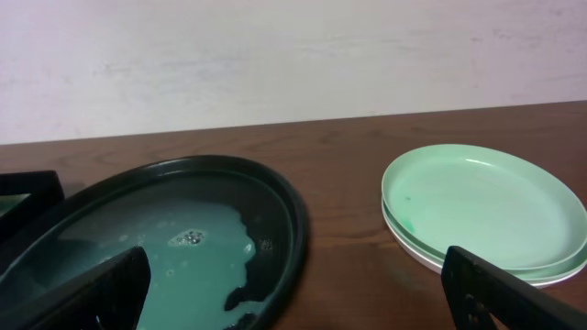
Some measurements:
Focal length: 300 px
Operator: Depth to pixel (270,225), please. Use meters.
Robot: Roughly 0.349 m from the viewpoint.
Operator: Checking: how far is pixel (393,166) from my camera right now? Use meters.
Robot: It's about 0.380 m away.
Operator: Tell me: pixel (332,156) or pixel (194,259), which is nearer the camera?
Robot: That would be pixel (194,259).
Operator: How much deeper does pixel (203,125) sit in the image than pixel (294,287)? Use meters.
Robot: 0.352 m.
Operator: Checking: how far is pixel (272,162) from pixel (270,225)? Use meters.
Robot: approx 0.155 m
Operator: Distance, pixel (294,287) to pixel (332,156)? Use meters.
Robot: ~0.249 m
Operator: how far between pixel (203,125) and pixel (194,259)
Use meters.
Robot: My estimate is 0.372 m.
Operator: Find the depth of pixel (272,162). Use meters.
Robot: Roughly 0.485 m.
